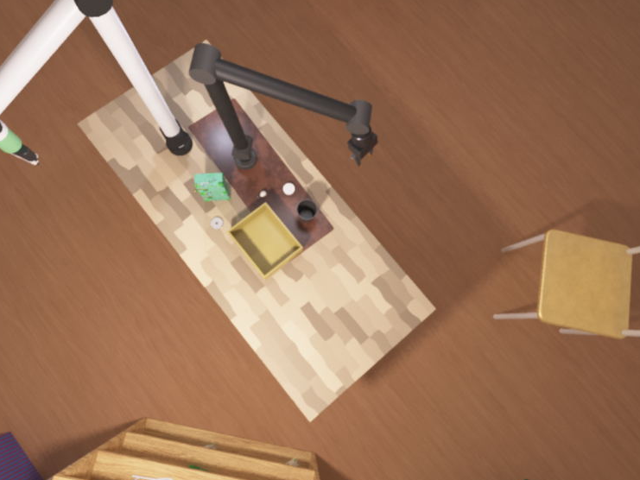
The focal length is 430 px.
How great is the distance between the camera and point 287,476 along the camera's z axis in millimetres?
1886

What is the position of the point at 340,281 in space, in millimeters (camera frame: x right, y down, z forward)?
(73, 149, 1533)

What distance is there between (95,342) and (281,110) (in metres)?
1.615

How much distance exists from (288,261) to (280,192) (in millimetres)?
264

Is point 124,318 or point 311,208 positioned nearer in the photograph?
point 311,208

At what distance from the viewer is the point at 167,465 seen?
160.8 cm

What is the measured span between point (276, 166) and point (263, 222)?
0.220 m

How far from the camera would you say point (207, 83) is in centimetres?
103.3

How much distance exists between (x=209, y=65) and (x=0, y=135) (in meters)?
0.529

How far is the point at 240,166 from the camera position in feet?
5.104

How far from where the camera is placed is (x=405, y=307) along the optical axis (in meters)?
1.532

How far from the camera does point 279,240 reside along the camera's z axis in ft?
5.062

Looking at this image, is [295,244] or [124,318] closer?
[295,244]

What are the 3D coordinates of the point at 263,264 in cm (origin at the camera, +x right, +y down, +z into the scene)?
(-19.9, 8.7, 152.2)

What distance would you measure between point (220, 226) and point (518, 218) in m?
1.797

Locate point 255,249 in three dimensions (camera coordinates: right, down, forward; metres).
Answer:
(-0.231, 0.035, 1.530)

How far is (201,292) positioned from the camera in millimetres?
2299

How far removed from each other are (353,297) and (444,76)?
177.8 centimetres

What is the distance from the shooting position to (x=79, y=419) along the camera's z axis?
2.141 meters

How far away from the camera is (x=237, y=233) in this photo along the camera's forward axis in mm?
1537
